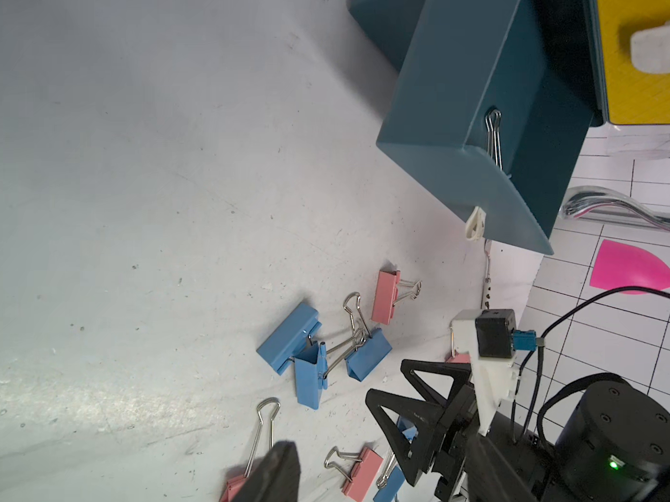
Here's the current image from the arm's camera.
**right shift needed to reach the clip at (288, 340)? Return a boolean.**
false

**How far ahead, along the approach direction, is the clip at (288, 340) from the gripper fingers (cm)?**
13.8 centimetres

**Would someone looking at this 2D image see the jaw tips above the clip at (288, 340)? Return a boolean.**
false

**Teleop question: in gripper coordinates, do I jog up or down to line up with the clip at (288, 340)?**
down

